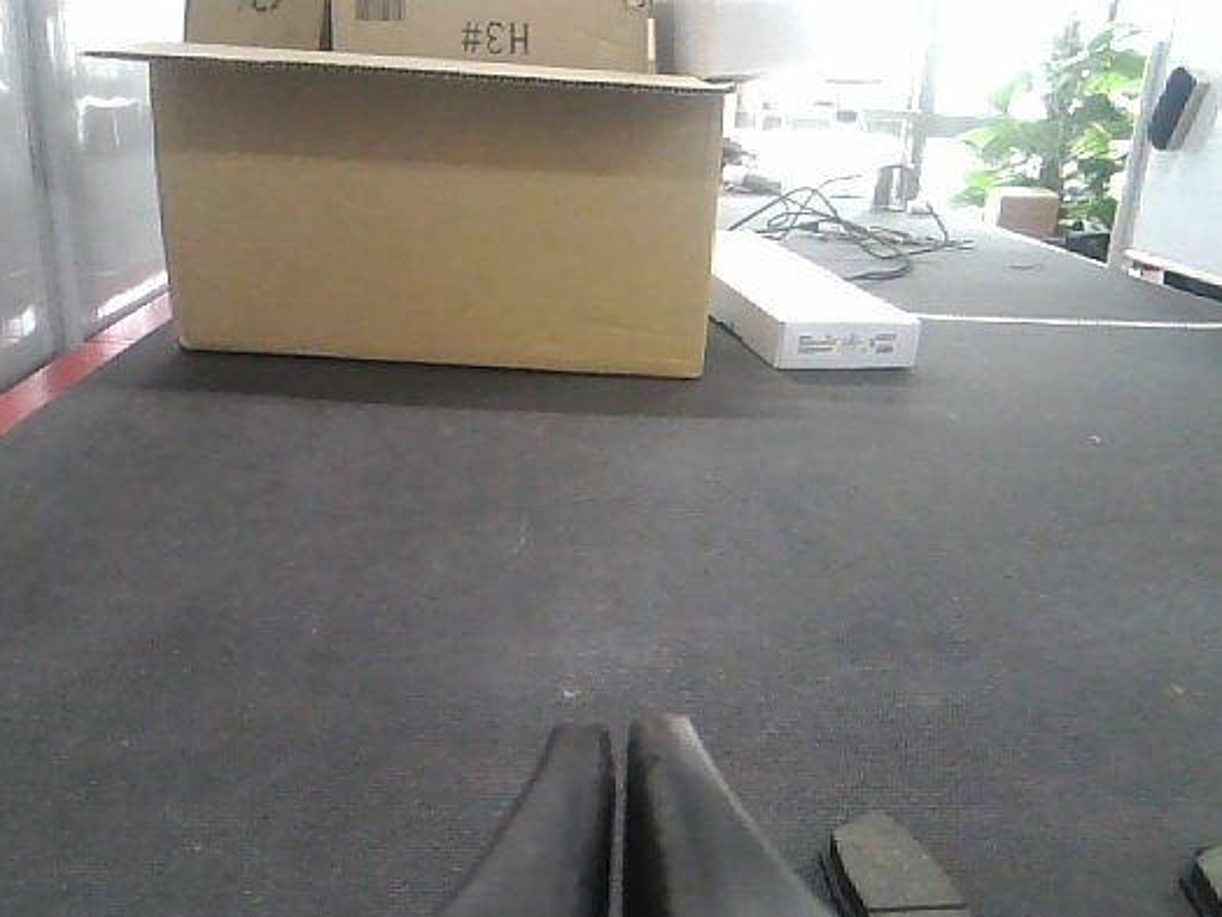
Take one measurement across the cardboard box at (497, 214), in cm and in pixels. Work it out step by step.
Real size: about 44.5 cm
Edge pixels: (163, 194), (712, 227)
Apparent size = sqrt((712 - 163)^2 + (227 - 194)^2) = 550 px
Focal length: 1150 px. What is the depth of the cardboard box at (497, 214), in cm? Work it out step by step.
Distance from the camera = focal length * real size / apparent size = 1150 * 44.5 / 550 = 93.0 cm
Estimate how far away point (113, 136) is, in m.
1.149
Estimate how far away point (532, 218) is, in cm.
95.0
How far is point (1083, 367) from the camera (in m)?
1.135
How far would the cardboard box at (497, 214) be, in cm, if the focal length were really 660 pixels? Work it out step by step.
Distance from the camera = focal length * real size / apparent size = 660 * 44.5 / 550 = 53.4 cm
